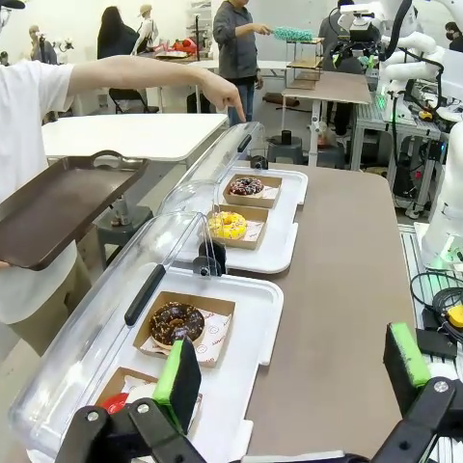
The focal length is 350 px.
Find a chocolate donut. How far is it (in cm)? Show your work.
Pixel: (177, 320)
Endpoints: (149, 323), (204, 323)
Span in the image = 204 - 149 = 55 px
Actual span ~ 9.1 cm
Distance = focal length * actual span / span in the image = 350 * 9.1 / 55 = 57.9 cm
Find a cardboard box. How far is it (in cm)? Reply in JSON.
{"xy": [255, 200], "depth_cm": 90.2}
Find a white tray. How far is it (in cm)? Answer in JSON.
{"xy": [220, 434], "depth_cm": 42.6}
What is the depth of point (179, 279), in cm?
66.8
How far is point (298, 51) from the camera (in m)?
3.806
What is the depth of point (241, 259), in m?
0.717
